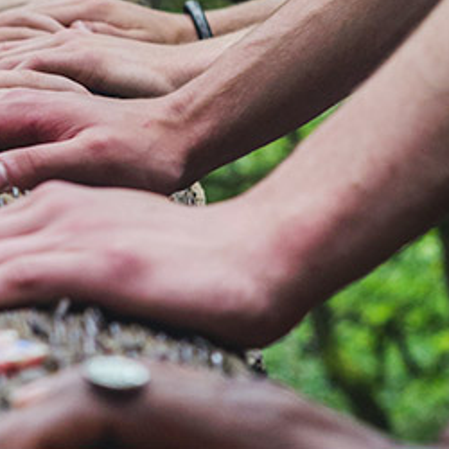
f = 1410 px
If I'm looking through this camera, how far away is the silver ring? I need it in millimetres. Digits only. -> 461
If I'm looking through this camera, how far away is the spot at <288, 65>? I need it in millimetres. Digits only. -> 691
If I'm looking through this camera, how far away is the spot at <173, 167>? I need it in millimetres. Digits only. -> 676
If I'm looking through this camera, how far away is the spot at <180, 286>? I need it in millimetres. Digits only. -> 513
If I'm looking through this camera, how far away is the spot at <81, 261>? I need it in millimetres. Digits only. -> 519
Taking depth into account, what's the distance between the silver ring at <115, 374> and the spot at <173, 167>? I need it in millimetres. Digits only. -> 231
